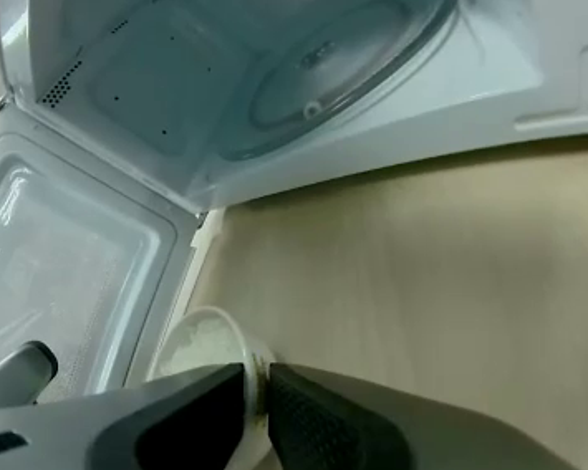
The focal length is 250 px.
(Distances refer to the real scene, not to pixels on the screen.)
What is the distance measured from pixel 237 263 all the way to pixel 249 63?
0.301 m

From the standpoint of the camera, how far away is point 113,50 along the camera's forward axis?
0.633 ft

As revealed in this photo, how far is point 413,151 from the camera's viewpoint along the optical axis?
12.3 centimetres

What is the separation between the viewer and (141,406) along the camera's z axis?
2.24 inches

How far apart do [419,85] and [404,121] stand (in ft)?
0.087

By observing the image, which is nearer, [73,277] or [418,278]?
[418,278]

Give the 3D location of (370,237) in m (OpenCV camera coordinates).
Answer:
(0.047, 0.001, 0.153)

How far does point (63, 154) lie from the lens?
0.542ft

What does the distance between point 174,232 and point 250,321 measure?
0.436 ft

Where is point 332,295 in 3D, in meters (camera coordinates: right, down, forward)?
(0.024, 0.037, 0.153)

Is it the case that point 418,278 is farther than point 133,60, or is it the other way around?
point 133,60

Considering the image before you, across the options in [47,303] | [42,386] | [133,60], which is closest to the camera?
[42,386]

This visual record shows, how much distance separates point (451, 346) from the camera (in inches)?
3.97

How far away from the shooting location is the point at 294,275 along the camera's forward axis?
0.585 ft

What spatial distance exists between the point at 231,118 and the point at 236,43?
0.485 ft

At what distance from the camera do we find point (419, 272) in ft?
0.411

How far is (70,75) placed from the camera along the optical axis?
15.8 centimetres
